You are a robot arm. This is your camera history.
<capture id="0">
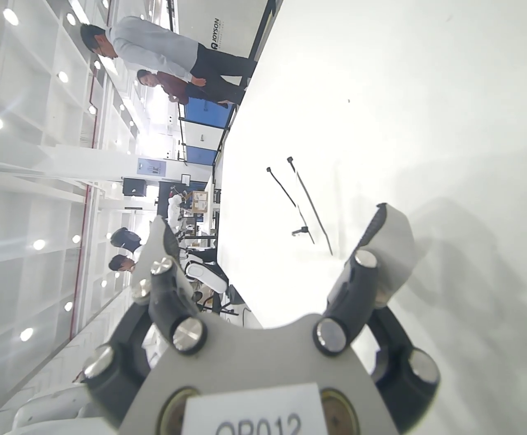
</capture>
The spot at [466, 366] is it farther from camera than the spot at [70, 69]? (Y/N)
N
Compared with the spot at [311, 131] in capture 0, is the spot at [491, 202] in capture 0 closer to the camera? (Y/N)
Y
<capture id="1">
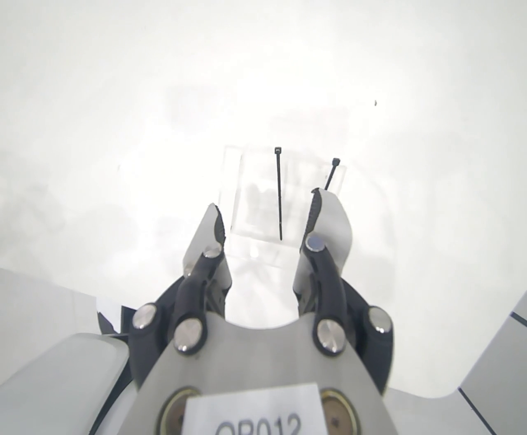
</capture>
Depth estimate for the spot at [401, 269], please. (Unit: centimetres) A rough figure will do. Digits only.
19
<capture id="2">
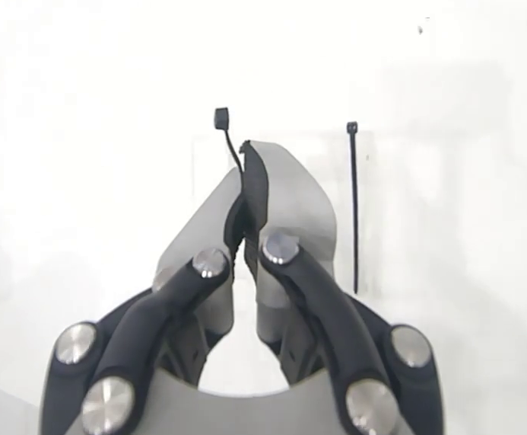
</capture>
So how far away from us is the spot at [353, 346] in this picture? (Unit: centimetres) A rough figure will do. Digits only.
7
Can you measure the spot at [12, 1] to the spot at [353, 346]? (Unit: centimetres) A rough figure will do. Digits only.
36
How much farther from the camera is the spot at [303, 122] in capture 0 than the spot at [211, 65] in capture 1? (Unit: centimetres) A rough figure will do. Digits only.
8
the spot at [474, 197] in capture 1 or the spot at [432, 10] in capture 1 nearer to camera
spot at [432, 10] in capture 1
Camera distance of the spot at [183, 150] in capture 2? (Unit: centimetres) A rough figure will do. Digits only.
23
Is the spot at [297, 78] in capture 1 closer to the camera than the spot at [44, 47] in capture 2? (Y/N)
Y
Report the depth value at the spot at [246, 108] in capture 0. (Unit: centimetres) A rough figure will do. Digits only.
53
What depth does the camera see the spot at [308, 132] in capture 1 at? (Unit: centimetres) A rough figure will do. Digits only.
17
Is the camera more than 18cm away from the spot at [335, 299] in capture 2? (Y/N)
N
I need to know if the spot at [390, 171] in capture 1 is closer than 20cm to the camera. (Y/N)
Y
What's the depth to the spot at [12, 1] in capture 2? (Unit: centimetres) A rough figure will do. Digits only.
26
